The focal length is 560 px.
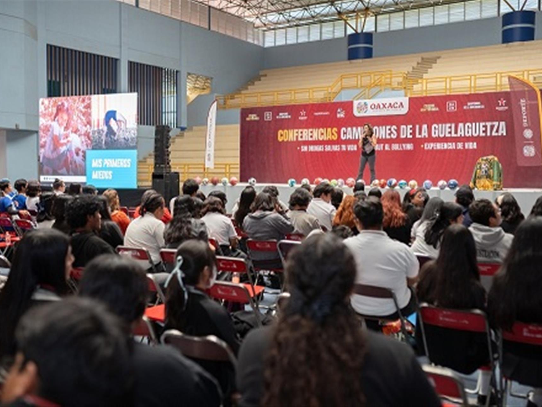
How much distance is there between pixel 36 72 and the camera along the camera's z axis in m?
16.9

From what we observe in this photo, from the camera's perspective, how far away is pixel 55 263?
2417 mm

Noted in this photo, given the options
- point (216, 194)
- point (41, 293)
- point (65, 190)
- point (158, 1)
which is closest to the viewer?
point (41, 293)

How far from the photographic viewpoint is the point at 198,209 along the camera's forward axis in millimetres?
6336

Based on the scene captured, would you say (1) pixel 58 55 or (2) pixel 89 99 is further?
(1) pixel 58 55

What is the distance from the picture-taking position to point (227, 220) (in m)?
5.75

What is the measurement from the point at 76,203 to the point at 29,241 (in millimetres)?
1753

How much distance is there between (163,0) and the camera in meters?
21.7

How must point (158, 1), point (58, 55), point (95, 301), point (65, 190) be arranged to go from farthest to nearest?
point (158, 1), point (58, 55), point (65, 190), point (95, 301)

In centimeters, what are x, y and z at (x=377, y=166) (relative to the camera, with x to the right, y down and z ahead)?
(280, -98, 1486)

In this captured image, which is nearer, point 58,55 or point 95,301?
point 95,301

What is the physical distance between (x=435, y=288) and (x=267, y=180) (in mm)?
13825

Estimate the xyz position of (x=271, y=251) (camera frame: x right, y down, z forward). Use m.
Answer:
(0.01, 0.47, 5.54)

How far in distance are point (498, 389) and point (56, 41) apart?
17647 mm

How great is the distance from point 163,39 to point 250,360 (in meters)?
21.1

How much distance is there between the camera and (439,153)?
13.8 meters

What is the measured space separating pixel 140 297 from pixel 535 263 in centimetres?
197

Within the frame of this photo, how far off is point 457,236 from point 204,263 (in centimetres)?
140

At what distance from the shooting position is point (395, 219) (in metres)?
5.43

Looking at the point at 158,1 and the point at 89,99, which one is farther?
the point at 158,1

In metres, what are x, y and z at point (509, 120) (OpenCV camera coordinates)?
(5.38, -1.86, 12.67)

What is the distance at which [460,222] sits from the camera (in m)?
4.87

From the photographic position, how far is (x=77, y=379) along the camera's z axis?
3.76ft
